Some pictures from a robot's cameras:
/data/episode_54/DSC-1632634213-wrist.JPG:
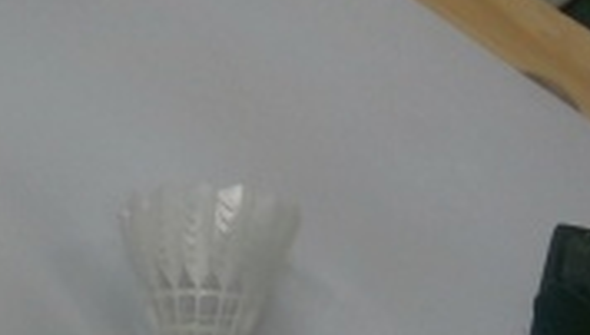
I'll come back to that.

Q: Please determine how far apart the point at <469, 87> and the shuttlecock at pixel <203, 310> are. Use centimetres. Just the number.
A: 21
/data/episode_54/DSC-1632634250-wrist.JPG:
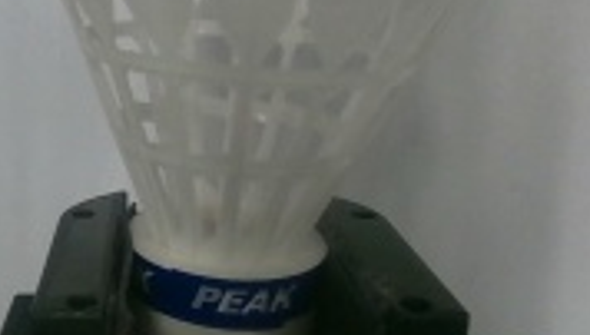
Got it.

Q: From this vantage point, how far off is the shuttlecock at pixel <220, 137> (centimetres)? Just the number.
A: 6
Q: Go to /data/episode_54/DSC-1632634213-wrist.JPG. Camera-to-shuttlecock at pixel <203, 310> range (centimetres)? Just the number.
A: 22
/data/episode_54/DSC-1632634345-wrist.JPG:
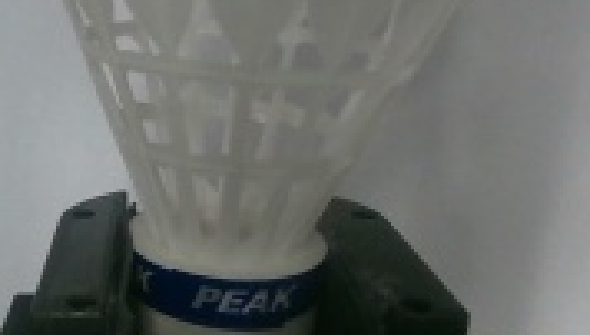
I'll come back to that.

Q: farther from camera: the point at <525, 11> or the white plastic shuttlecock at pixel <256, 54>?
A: point at <525, 11>
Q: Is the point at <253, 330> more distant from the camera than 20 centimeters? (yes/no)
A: no
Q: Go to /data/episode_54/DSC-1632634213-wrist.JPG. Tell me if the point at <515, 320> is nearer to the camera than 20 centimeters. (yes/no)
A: no
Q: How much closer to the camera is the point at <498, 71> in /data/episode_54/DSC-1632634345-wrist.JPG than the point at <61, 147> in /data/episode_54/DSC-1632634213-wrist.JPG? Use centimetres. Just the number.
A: 9
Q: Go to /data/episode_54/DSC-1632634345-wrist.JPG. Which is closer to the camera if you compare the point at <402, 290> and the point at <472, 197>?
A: point at <402, 290>
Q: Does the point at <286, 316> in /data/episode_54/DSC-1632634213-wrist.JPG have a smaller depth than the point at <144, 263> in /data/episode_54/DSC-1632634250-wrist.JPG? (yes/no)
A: no
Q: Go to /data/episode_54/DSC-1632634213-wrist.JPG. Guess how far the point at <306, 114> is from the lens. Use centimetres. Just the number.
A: 34
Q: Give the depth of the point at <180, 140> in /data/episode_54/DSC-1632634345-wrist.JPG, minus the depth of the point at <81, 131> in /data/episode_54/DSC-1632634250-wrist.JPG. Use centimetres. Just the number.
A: -9
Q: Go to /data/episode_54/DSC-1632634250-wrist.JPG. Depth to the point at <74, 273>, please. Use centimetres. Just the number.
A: 7
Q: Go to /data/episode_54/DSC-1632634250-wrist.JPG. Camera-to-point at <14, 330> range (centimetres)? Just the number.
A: 7
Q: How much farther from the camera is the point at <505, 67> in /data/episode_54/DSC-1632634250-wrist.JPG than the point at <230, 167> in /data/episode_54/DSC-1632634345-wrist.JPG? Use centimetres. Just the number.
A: 12
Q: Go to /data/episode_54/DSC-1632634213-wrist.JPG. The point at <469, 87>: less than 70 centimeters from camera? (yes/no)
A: yes
